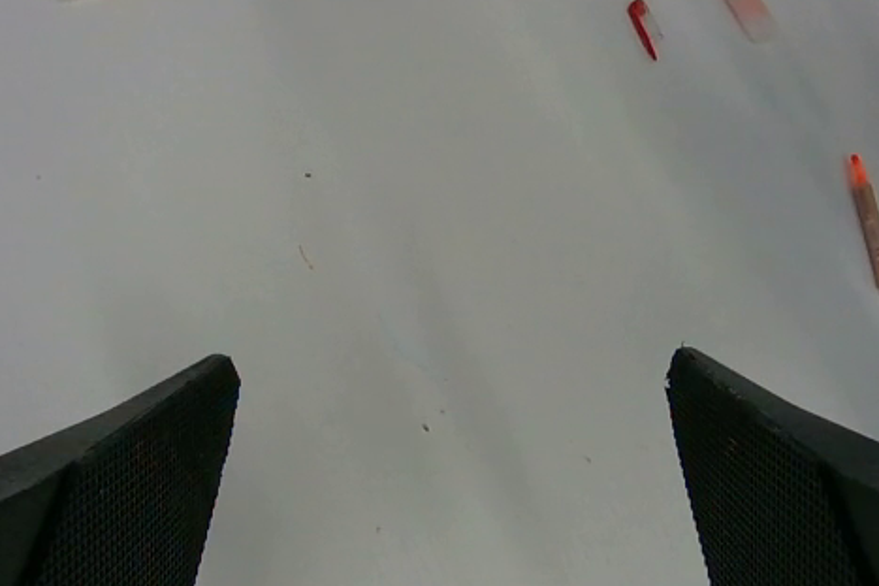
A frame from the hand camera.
Q1. How far ahead of your fingertips is the short cap, counting only the way the gripper faces (centimeters)?
A1. Something like 36.7cm.

Q2. Find the left/right offset of the short cap relative to the tips of the gripper. [centimeters]
A2. It's 13.2cm to the right.

